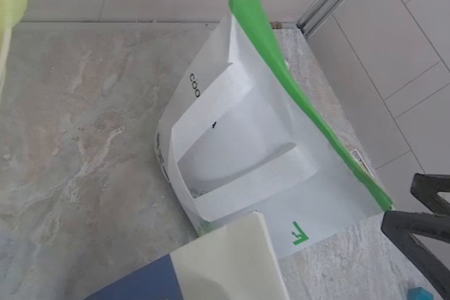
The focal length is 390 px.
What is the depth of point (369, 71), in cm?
73.4
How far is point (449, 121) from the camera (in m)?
0.627
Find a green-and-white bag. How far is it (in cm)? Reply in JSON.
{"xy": [251, 151], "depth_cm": 34.8}
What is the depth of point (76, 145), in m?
0.482
